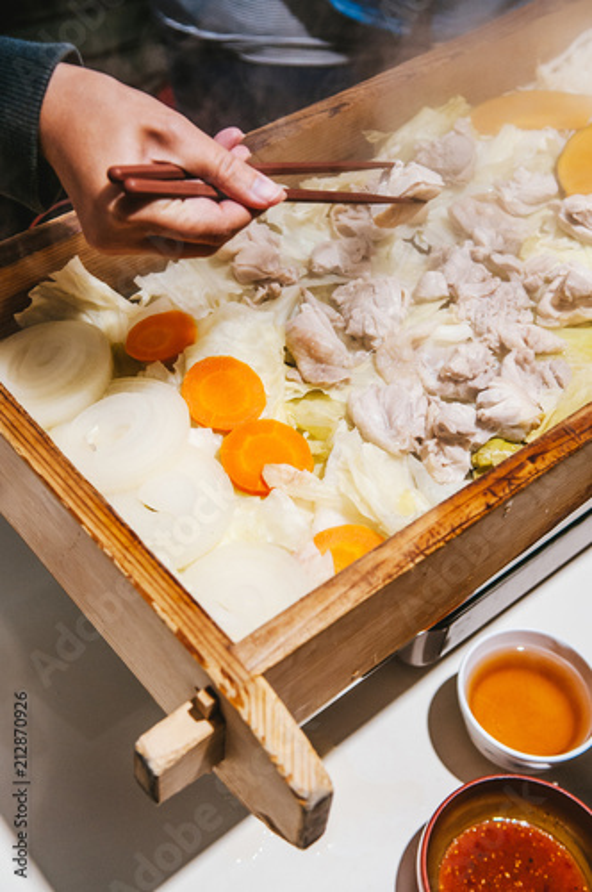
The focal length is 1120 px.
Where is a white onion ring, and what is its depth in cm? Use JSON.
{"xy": [127, 436], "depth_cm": 68.1}
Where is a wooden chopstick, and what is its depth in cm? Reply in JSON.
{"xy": [200, 189], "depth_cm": 65.5}
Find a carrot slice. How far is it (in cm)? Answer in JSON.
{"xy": [263, 452], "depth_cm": 70.8}
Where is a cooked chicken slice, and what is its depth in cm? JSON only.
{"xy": [318, 346], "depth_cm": 75.6}
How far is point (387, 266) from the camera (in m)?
0.827
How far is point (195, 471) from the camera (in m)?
0.682
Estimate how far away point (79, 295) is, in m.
0.741
